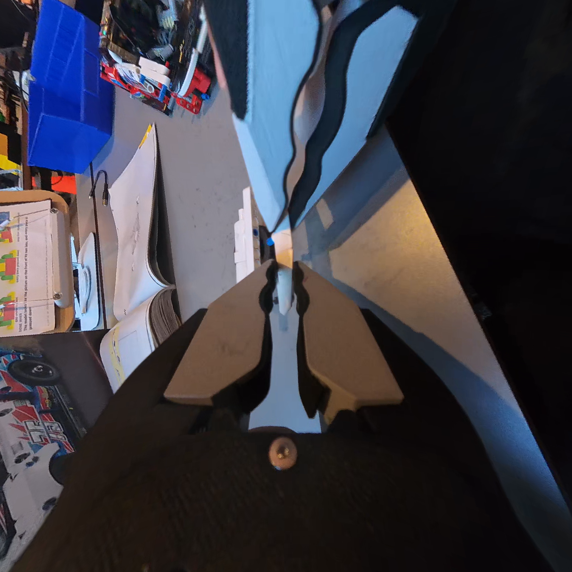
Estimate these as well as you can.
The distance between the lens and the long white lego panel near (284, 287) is 145 mm.
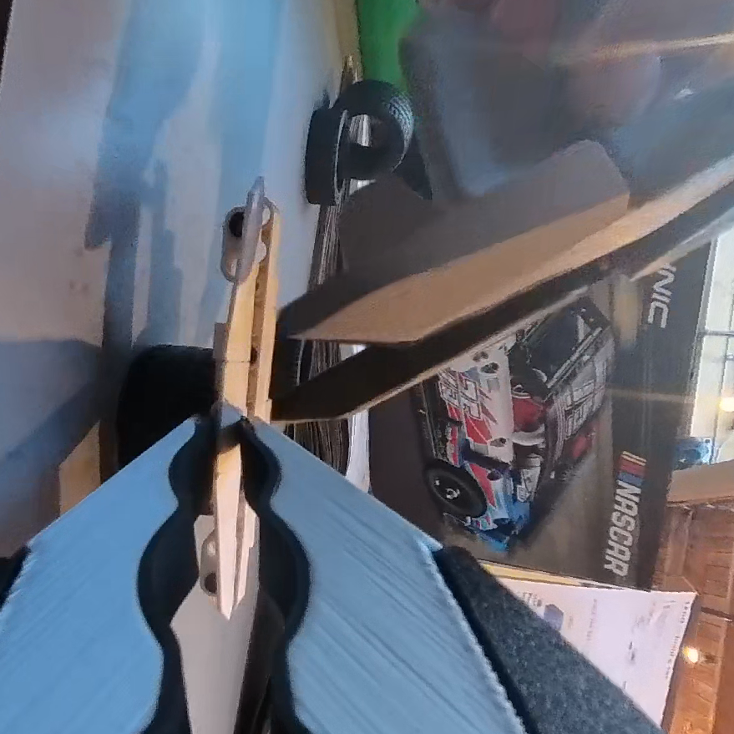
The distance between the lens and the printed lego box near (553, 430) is 584 mm.
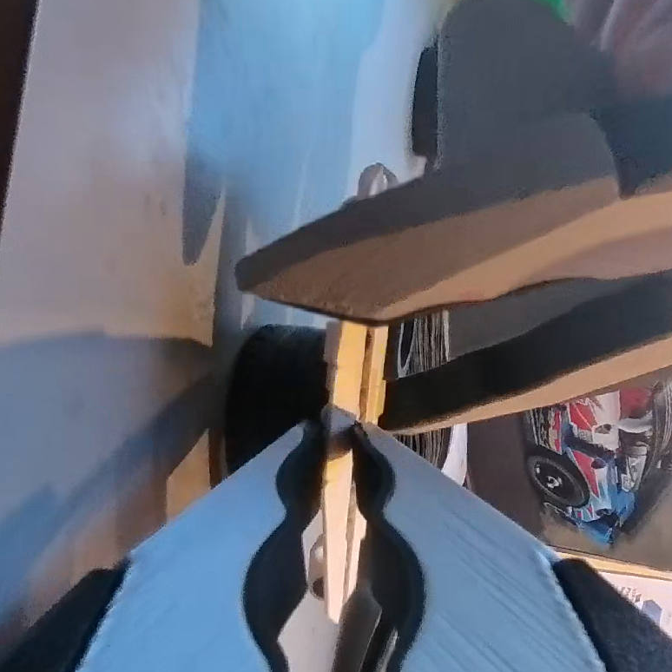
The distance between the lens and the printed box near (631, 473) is 521 mm.
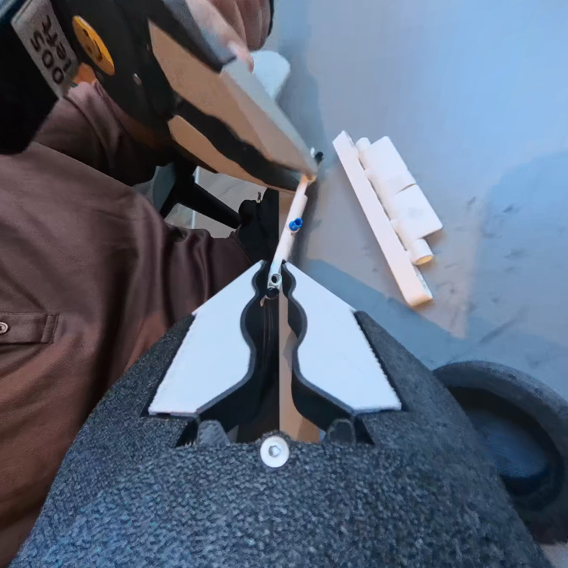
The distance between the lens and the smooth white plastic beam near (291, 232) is 144 mm.
